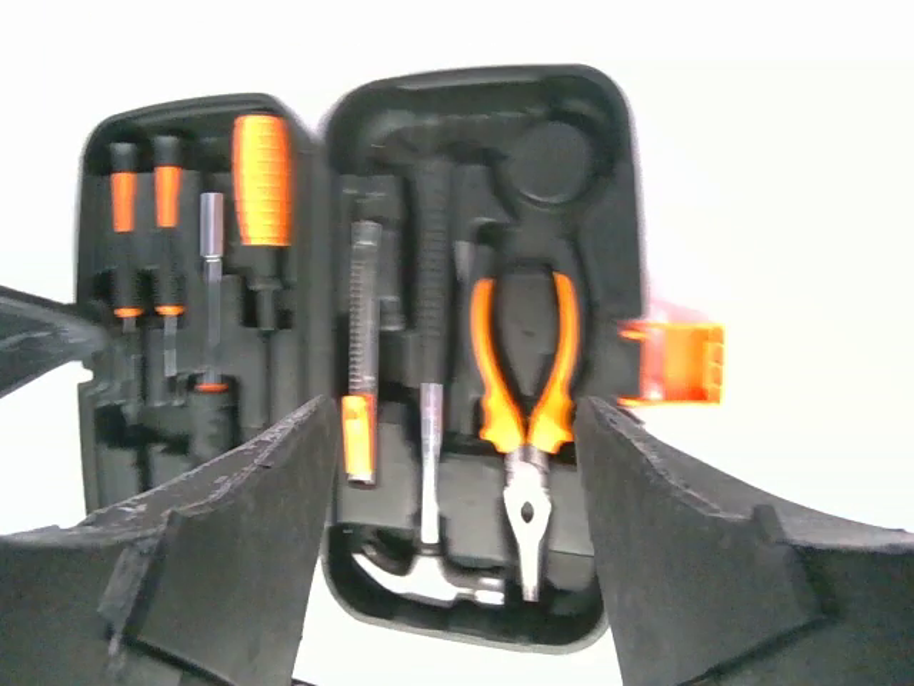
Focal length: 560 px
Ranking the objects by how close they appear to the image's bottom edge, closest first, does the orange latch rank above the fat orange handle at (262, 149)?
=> yes
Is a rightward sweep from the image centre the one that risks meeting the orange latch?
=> yes
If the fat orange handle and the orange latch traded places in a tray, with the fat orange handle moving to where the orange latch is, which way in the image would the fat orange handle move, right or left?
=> right
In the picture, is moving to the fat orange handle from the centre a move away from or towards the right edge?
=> away from
